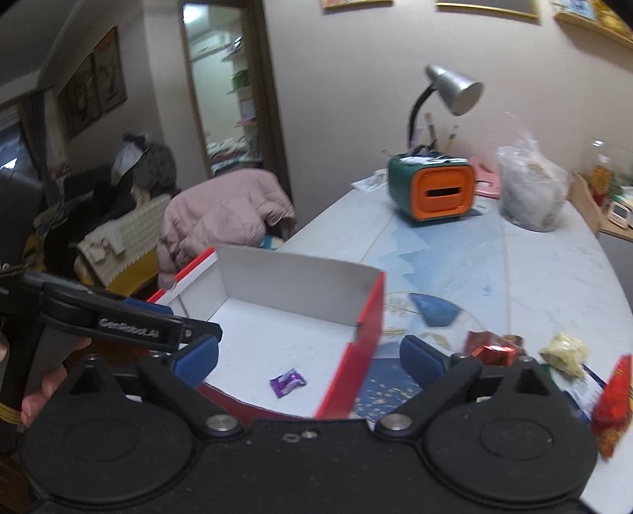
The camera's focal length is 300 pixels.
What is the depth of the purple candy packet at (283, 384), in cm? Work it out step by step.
Actual size ≈ 3.9 cm
Edge pixels: (273, 390), (301, 375)
Apparent size = √((301 - 273)² + (390 - 375)²) = 32 px
Distance = focal length × actual size / apparent size = 300 × 3.9 / 32 = 36.6 cm
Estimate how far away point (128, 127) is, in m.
1.804
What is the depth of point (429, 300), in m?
0.446
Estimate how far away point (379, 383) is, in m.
0.337
